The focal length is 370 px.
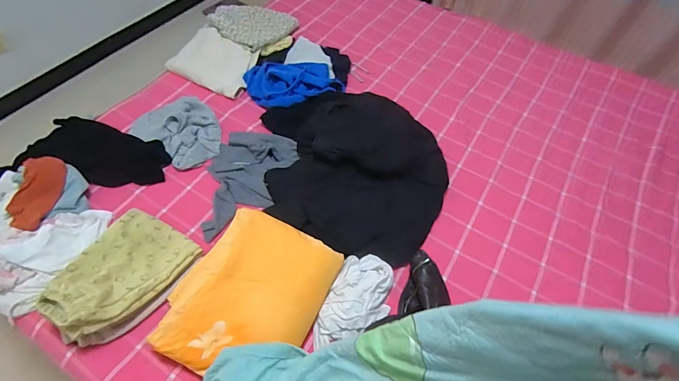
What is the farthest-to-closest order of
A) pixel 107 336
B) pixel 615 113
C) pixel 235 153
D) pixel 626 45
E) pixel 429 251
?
1. pixel 626 45
2. pixel 615 113
3. pixel 235 153
4. pixel 429 251
5. pixel 107 336

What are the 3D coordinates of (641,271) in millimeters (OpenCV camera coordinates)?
(817, 220, 996)

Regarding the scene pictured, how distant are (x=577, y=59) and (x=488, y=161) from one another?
651mm

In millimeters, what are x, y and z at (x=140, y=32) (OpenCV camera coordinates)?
(-1160, -925, 2153)

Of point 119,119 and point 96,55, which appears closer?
point 119,119

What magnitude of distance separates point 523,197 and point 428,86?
0.527 m

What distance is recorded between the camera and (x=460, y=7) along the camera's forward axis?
218.0 centimetres

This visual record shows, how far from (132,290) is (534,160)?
1.186m

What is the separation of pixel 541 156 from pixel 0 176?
158.4 centimetres

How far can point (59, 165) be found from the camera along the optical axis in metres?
0.966

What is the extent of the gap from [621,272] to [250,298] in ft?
3.186

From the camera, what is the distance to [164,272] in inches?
34.49

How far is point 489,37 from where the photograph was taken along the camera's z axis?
1.487 meters

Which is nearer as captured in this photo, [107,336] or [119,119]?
[107,336]

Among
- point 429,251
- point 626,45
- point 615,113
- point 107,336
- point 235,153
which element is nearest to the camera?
point 107,336

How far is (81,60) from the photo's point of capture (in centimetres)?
191.9

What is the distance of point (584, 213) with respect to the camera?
3.548ft

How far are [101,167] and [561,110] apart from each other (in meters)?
1.496

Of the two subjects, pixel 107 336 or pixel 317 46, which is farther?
pixel 317 46

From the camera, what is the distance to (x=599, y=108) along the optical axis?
51.64 inches

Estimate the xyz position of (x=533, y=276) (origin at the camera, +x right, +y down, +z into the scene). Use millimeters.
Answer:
(512, 227, 971)

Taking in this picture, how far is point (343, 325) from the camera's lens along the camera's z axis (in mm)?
840

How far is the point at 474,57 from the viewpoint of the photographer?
1.432m
